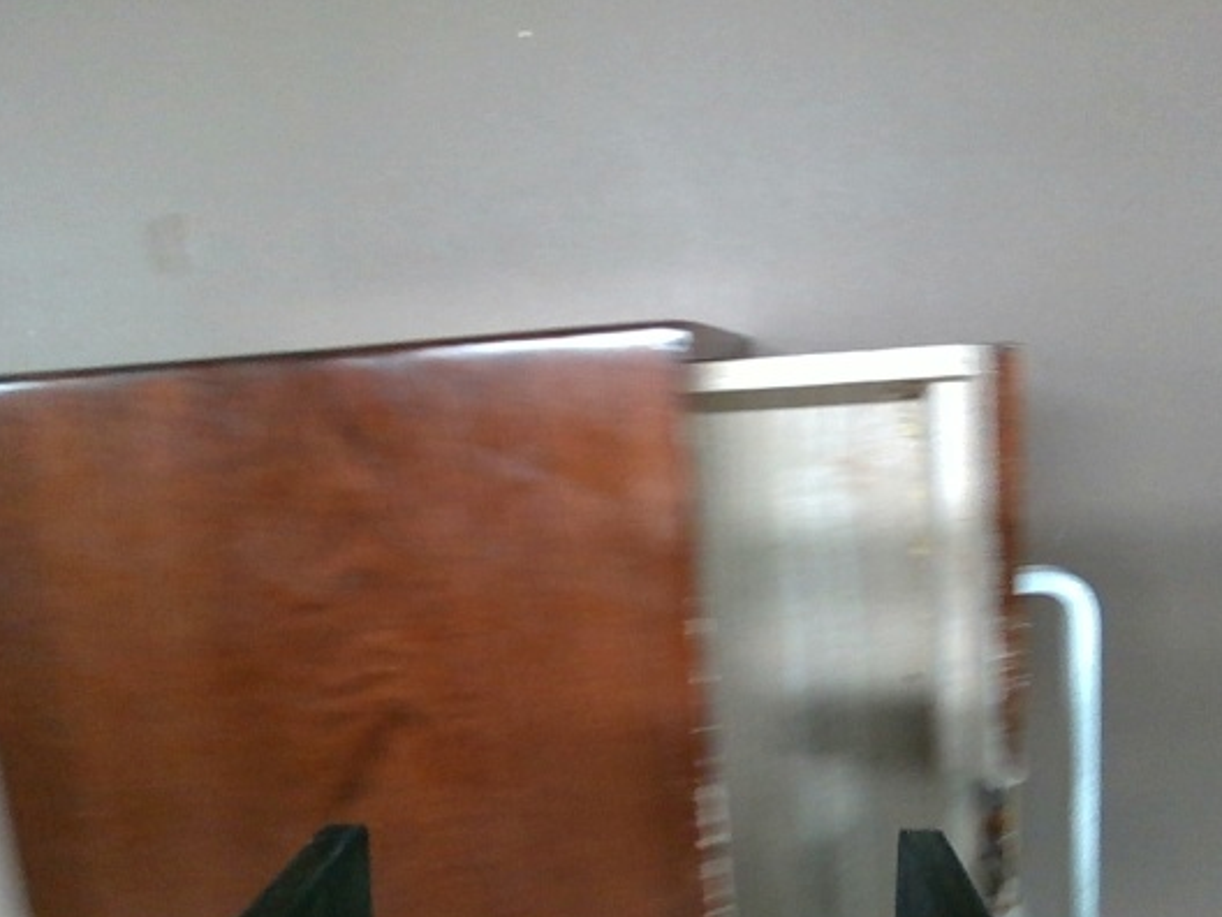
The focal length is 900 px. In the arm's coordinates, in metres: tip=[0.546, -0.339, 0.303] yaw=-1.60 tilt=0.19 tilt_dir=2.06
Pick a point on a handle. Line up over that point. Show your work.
Handle: pixel (1086, 714)
Going straight down, the gripper lands at: (716, 652)
Error right in the image ≈ 0.162 m
Error up in the image ≈ -0.099 m
Image right, in the arm's axes = (cos(yaw), sin(yaw)) = (cos(-1.60), sin(-1.60)) = (-0.029, -1.000)
Image up, in the arm's axes = (-sin(yaw), cos(yaw)) = (1.000, -0.029)
Move = error right × image right + error up × image up = 0.162 × (-0.029, -1.000) + (-0.099) × (1.000, -0.029) = (-0.104, -0.159) m
Target = tip + move = (0.546, -0.339) + (-0.104, -0.159) = (0.442, -0.498) m
Length of the move = √((-0.104)² + (-0.159)²) = 0.190 m
Lined up already (within 0.02 m)? 0.190 ≥ 0.02, so no
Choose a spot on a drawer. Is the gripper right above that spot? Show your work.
Drawer: pixel (836, 640)
Going straight down, the gripper lands at: (716, 652)
Error right in the image ≈ 0.035 m
Error up in the image ≈ -0.020 m
Image right, in the arm's axes = (cos(yaw), sin(yaw)) = (cos(-1.60), sin(-1.60)) = (-0.029, -1.000)
Image up, in the arm's axes = (-sin(yaw), cos(yaw)) = (1.000, -0.029)
Move = error right × image right + error up × image up = 0.035 × (-0.029, -1.000) + (-0.020) × (1.000, -0.029) = (-0.021, -0.034) m
Target = tip + move = (0.546, -0.339) + (-0.021, -0.034) = (0.525, -0.373) m
Length of the move = √((-0.021)² + (-0.034)²) = 0.040 m
Lined up (within 0.02 m)? 0.040 ≥ 0.02, so no
